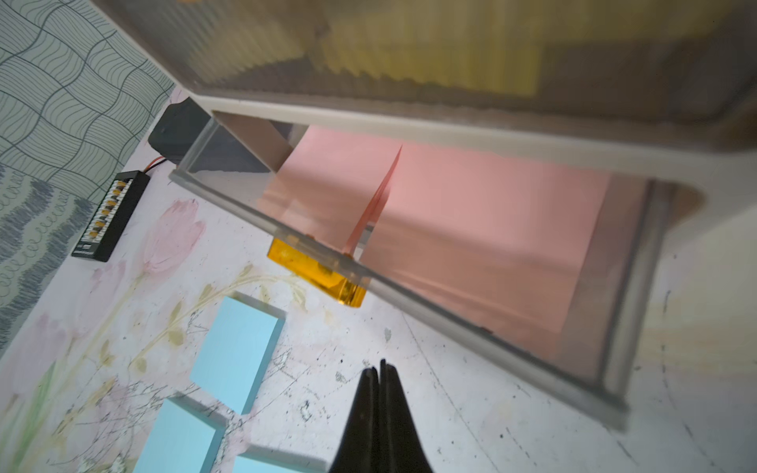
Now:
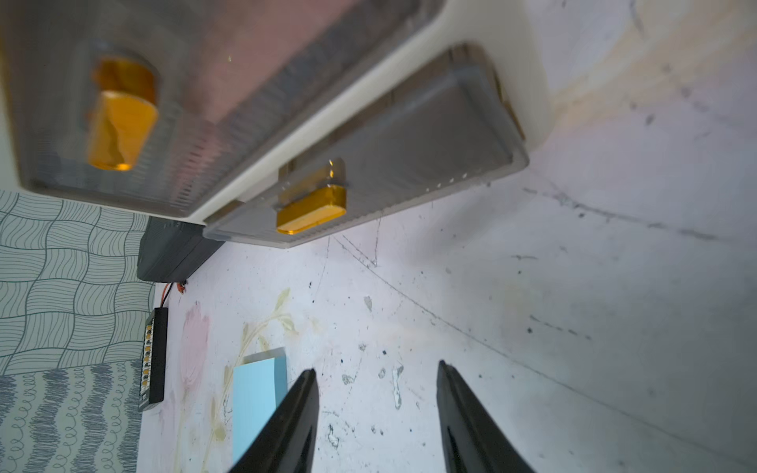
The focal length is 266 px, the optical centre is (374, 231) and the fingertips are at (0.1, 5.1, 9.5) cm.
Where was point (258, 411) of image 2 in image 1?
[242, 350]
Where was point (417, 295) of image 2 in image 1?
[432, 359]
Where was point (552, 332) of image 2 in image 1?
[514, 446]
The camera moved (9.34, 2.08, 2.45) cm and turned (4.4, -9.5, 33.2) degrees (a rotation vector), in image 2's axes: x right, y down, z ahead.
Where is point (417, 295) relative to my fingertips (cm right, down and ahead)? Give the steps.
Same point in image 1: (432, 359)
Lens distortion: small
Corrected for the turn = (432, 359) rotated by (-4.4, 9.5, -33.2) degrees = (557, 322)
Parallax in x = 557 − 417 = 140 px
Pixels from centre = 557 − 374 = 183 px
Depth = (focal length × move right − pixels from centre × move ahead) ÷ parallax = (266 × 9.34 − 183 × 2.45) ÷ 140 = (2484.44 − 448.35) ÷ 140 = 2036.09 ÷ 140 = 14.5 cm
Right of the camera ≈ 2.4 cm
Down from the camera ≈ 3.3 cm
Offset = (right, down, depth) − fingertips = (2.4, 3.3, 14.5) − (0.1, 5.1, 9.5) = (2.3, -1.8, 5.0) cm
Would the fingertips close on that exact spot? no
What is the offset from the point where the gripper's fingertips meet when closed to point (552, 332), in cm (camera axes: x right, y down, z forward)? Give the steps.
Same point in image 1: (514, 446)
Lens distortion: small
Corrected for the turn = (514, 446) rotated by (-4.4, 9.5, -33.2) degrees = (714, 365)
Parallax in x = 714 − 552 = 162 px
Pixels from centre = 714 − 374 = 340 px
Depth = (focal length × move right − pixels from centre × move ahead) ÷ parallax = (266 × 9.34 − 340 × 2.45) ÷ 162 = (2484.44 − 833) ÷ 162 = 1651.44 ÷ 162 = 10.2 cm
Right of the camera ≈ 6.9 cm
Down from the camera ≈ 3.6 cm
Offset = (right, down, depth) − fingertips = (6.9, 3.6, 10.2) − (0.1, 5.1, 9.5) = (6.8, -1.5, 0.7) cm
Would the fingertips close on that exact spot? no
